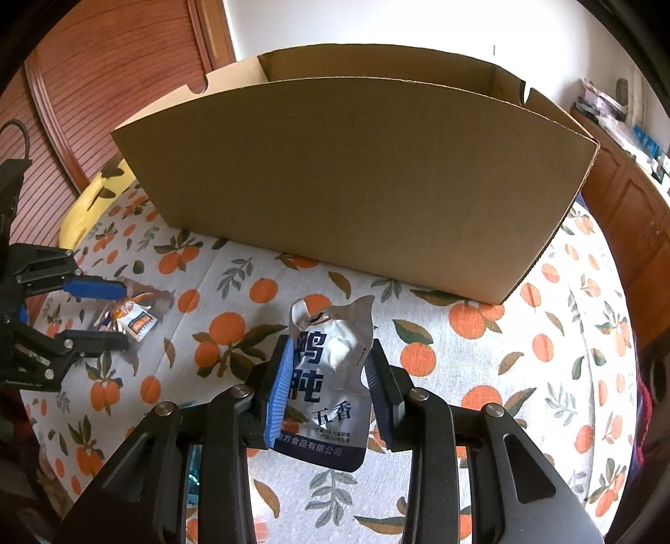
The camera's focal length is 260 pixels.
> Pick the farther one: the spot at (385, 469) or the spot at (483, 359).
spot at (483, 359)
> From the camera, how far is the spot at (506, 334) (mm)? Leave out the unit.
132
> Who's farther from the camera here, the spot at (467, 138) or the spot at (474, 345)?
spot at (474, 345)
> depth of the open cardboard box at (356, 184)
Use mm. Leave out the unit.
110
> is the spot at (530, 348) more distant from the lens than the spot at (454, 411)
Yes
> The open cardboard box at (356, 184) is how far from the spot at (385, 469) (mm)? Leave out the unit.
139
